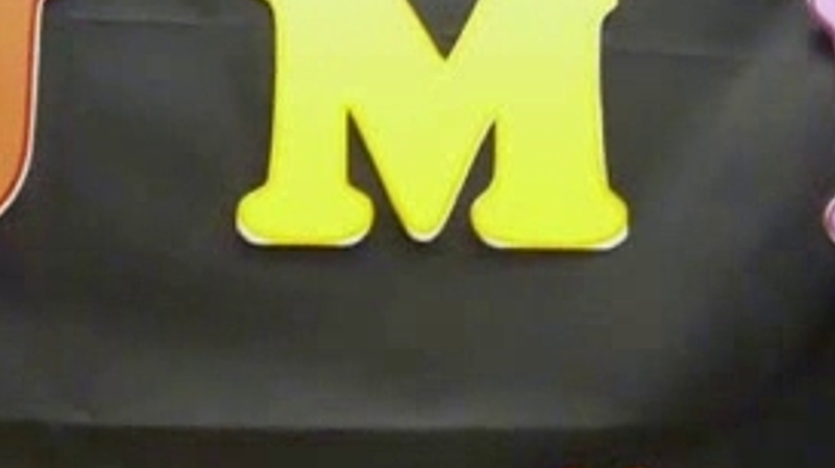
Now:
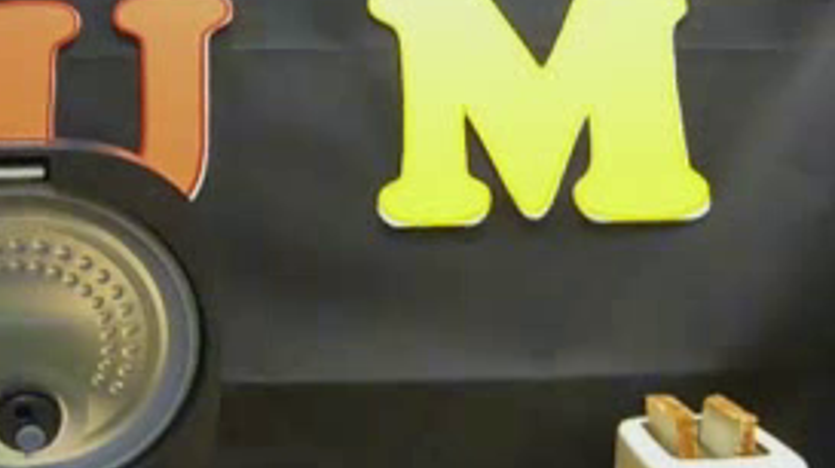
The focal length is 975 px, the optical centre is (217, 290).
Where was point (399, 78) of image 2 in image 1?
[271, 61]
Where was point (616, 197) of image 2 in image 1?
[520, 218]
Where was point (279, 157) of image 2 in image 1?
[120, 150]
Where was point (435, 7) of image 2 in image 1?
out of view
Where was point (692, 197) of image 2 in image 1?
[607, 222]
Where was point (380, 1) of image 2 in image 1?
out of view
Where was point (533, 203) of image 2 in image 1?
[423, 221]
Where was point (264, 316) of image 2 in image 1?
[92, 342]
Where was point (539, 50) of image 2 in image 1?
[443, 38]
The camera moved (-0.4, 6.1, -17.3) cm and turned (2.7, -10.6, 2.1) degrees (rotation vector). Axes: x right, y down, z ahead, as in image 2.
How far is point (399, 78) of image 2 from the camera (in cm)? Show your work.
Same point in image 1: (271, 61)
Lens distortion: too large to triangulate
Estimated depth ~ 91.0 cm
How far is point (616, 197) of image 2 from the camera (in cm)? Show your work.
Same point in image 1: (520, 218)
Lens distortion: too large to triangulate
Estimated depth ~ 87.9 cm
